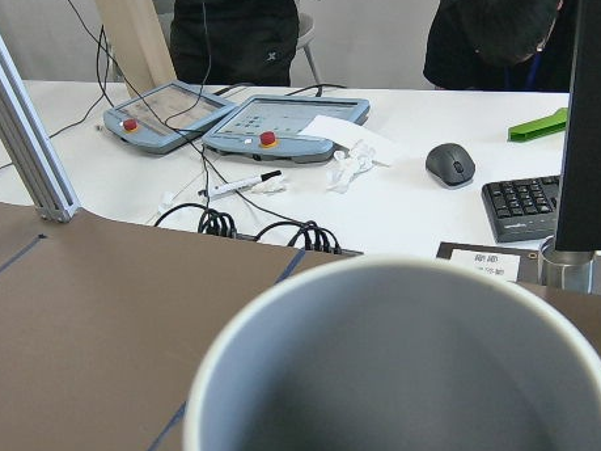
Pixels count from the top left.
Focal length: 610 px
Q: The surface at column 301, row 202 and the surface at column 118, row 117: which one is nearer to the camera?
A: The surface at column 301, row 202.
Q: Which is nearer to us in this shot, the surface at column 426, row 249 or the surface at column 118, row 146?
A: The surface at column 426, row 249.
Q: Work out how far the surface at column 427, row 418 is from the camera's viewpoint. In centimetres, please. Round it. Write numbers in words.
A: Fifteen centimetres.
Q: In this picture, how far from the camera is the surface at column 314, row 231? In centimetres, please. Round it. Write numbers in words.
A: Eighty-two centimetres.
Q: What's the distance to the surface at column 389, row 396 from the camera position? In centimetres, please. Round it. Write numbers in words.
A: Sixteen centimetres.
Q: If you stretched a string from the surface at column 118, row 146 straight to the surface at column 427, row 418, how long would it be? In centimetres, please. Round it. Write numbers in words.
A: One hundred twenty-nine centimetres.
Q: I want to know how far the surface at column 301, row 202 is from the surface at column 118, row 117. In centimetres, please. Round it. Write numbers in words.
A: Sixty centimetres.
